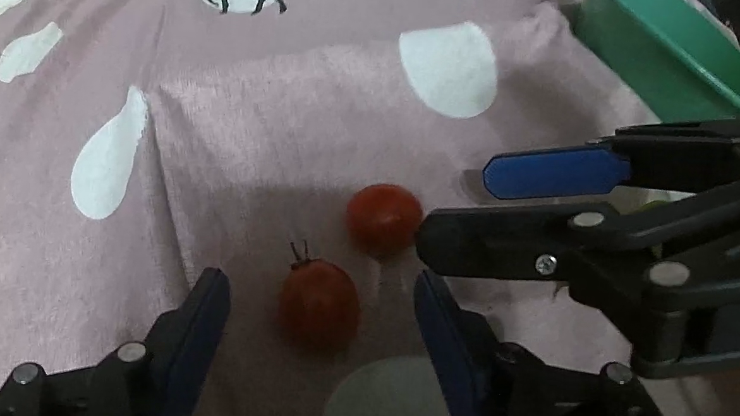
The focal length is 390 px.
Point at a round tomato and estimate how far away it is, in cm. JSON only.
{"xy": [383, 218], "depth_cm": 14.5}
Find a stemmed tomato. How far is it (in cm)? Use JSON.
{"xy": [318, 311], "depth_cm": 11.8}
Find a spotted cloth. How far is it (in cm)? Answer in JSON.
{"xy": [263, 82], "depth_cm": 18.0}
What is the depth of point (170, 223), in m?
0.134
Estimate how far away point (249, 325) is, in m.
0.127
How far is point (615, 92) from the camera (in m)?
0.192
